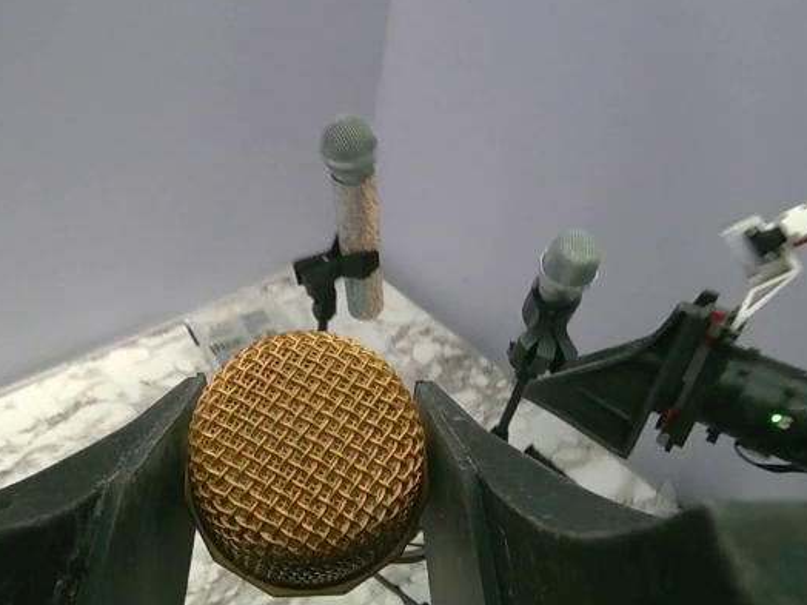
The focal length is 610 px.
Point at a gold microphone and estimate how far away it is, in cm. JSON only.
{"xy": [307, 484], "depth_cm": 11.4}
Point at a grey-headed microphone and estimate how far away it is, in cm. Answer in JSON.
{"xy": [347, 137], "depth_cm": 50.0}
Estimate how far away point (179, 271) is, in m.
0.912
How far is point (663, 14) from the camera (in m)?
0.629
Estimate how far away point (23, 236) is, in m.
0.710
